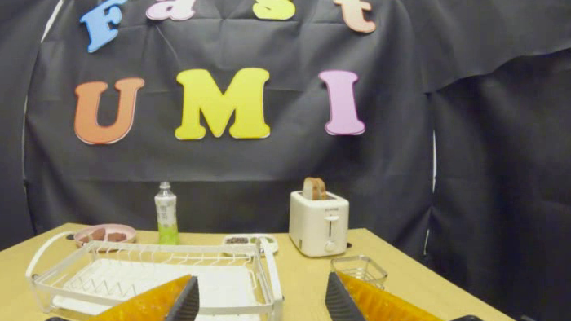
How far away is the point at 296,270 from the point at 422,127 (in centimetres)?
86.3

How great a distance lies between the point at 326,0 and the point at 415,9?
0.44 meters

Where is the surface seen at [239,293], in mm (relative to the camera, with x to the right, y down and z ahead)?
(-77, 266, 397)

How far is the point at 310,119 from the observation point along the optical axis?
0.97 metres

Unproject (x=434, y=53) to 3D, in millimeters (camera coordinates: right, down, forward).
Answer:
(657, -544, 917)

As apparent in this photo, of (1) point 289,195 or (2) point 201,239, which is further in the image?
(1) point 289,195

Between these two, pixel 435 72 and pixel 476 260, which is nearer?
pixel 476 260

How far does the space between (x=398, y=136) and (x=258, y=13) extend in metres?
0.84

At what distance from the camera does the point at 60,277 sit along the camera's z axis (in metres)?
0.31

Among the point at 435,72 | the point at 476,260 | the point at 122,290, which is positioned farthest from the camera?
the point at 435,72

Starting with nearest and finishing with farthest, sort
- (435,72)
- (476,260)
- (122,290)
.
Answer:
1. (122,290)
2. (476,260)
3. (435,72)

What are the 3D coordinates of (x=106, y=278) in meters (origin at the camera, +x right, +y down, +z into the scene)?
(-0.341, 0.256, 0.366)

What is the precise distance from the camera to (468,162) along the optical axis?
2.684ft

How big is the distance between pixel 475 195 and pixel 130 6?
168.2cm

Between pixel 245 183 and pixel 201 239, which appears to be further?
pixel 245 183

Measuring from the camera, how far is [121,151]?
0.83m

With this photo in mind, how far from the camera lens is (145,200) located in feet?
2.76

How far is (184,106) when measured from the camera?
89.2cm

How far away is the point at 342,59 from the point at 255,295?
101.6 centimetres

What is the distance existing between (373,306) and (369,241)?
710mm

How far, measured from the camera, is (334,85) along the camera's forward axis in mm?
995

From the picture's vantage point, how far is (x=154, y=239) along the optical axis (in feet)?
2.35

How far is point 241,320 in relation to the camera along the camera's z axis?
0.31 metres
